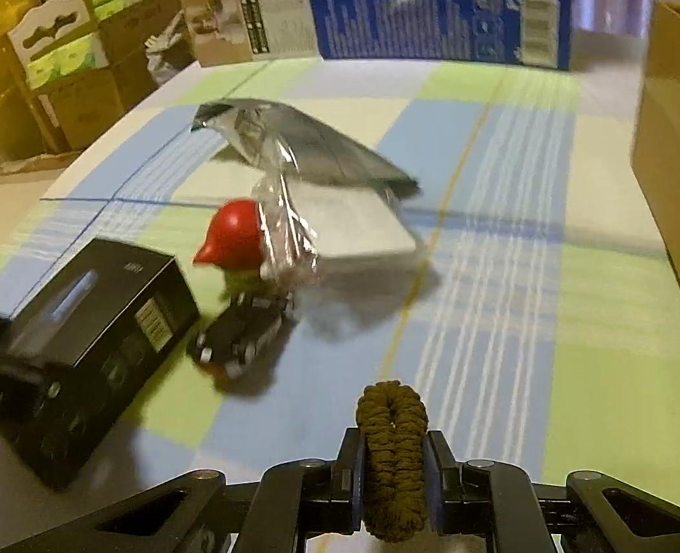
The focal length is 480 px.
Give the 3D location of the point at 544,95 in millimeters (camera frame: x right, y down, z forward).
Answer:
(179, -168, 395)

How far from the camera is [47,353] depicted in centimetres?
19.5

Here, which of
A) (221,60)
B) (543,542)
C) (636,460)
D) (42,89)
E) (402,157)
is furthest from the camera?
(42,89)

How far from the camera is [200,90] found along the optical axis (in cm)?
54.0

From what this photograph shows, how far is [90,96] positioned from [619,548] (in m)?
1.332

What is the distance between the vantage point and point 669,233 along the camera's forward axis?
23.2 cm

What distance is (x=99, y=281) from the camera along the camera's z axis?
232mm

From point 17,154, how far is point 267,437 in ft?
5.435

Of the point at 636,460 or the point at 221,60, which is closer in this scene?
the point at 636,460

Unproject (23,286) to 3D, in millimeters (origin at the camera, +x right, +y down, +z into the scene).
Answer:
(-256, 1, 336)

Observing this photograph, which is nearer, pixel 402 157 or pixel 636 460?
pixel 636 460

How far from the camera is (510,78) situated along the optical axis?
42.9 cm

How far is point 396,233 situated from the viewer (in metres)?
0.247

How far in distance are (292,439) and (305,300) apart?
0.268 feet

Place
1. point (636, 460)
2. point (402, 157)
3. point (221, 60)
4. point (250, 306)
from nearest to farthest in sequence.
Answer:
point (636, 460)
point (250, 306)
point (402, 157)
point (221, 60)

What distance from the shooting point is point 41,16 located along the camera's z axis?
113.7cm

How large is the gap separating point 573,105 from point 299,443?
36.0 cm

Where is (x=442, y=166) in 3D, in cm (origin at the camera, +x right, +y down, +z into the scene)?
(7.0, -7.8, 33.1)

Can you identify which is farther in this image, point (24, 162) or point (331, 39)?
point (24, 162)

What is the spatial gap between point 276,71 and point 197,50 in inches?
5.62

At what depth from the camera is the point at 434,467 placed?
0.103 metres

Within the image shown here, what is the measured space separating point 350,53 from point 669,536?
548mm

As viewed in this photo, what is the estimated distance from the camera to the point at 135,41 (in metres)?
1.085
